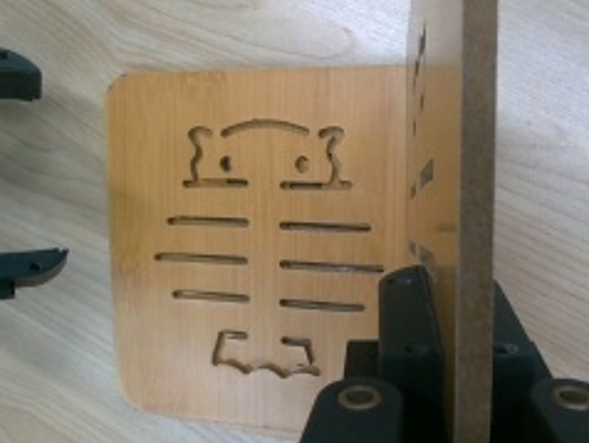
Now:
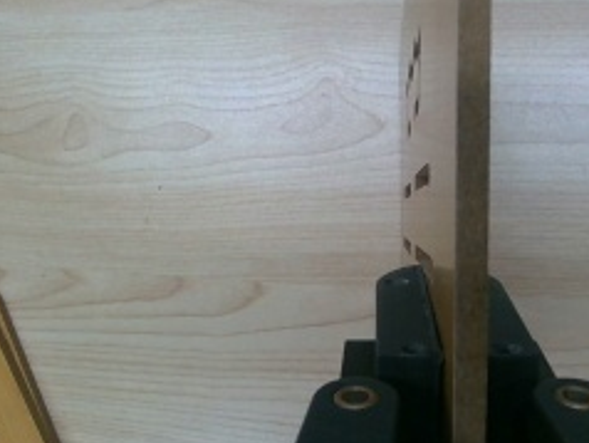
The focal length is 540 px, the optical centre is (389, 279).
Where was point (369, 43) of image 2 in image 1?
out of view
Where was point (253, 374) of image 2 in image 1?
out of view
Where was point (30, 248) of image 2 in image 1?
[529, 86]
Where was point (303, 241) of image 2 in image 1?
out of view
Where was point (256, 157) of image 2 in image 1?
out of view
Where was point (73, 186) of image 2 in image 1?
out of view
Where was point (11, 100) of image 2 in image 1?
out of view
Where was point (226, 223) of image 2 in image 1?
out of view
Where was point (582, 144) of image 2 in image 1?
out of view
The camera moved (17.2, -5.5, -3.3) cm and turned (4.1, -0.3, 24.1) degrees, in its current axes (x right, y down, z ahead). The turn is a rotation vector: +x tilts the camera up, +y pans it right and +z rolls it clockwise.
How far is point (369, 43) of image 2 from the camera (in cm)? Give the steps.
Same point in image 1: out of view, so can't triangulate
Depth by eye: about 19.2 cm
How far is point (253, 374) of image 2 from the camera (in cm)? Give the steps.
Same point in image 1: out of view, so can't triangulate
Depth by eye: about 21.6 cm
